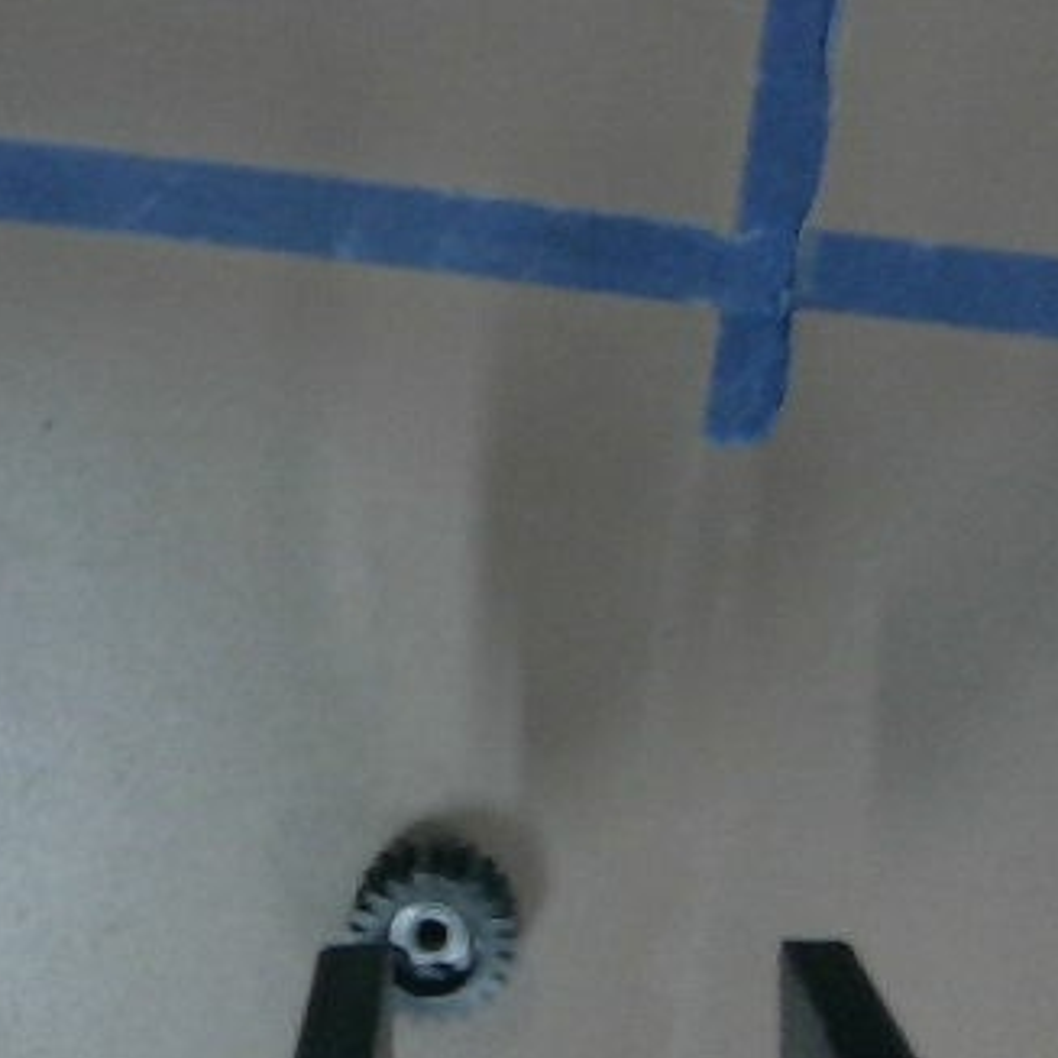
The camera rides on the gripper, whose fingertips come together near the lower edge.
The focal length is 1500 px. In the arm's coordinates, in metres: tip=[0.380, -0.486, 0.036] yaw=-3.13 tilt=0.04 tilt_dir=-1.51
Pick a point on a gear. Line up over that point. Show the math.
Gear: pixel (435, 901)
Where the gripper would land: (563, 900)
Gap right in the picture ≈ -0.017 m
Gap up in the picture ≈ 0.001 m
Picture right, in the arm's axes = (cos(yaw), sin(yaw)) = (cos(-3.13), sin(-3.13)) = (-1.000, -0.012)
Picture up, in the arm's axes = (-sin(yaw), cos(yaw)) = (0.012, -1.000)
Move = gap right · picture right + gap up · picture up = -0.017 · (-1.000, -0.012) + 0.001 · (0.012, -1.000) = (0.017, -0.001) m
Target = tip + move = (0.380, -0.486) + (0.017, -0.001) = (0.397, -0.487) m
Distance to move = √(0.017² + (-0.001)²) = 0.017 m
Already lined up (within 0.02 m)? 0.017 < 0.02, so yes
